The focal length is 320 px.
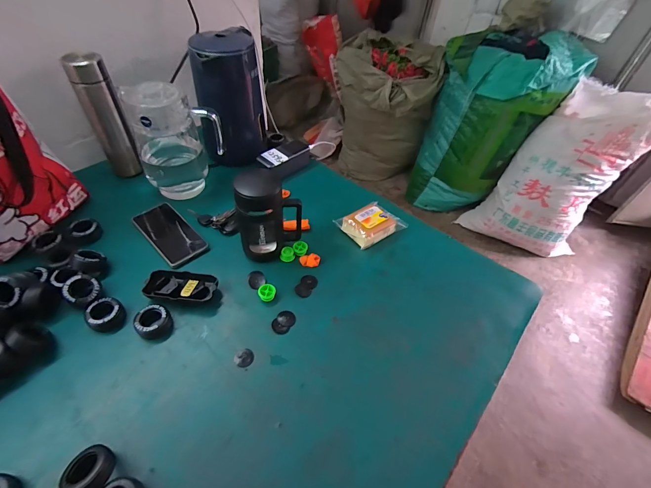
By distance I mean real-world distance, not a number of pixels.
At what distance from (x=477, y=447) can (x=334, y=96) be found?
86.71 inches

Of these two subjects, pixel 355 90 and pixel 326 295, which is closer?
pixel 326 295

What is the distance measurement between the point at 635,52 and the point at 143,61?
1.991 meters

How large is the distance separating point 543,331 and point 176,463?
138.7 cm

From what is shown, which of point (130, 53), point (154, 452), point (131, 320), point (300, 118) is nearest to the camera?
point (154, 452)

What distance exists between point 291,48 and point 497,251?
200.1 cm

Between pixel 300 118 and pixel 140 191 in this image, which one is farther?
pixel 300 118

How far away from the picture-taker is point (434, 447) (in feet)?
1.359

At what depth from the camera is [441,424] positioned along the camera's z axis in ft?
1.417

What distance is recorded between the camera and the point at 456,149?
158.3 centimetres

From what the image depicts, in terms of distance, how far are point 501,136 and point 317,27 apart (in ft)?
4.321

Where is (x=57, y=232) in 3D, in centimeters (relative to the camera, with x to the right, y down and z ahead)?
(-51.6, -2.2, 61.9)

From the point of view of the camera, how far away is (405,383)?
46.7 cm

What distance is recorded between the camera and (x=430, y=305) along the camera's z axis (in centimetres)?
54.3

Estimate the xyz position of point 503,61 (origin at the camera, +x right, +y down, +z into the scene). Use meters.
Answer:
(0.747, -0.766, 1.354)

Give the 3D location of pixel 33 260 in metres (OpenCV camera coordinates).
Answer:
(-0.516, 0.028, 0.571)

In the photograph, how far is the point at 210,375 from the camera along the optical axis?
45.7 centimetres

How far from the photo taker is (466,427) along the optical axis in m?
0.434

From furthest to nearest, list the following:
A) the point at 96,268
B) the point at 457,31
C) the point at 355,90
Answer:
1. the point at 457,31
2. the point at 355,90
3. the point at 96,268

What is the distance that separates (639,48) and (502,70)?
2.220 feet

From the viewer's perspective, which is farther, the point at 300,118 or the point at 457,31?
the point at 300,118

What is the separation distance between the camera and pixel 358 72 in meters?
1.573

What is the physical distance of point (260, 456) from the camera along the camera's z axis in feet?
1.333
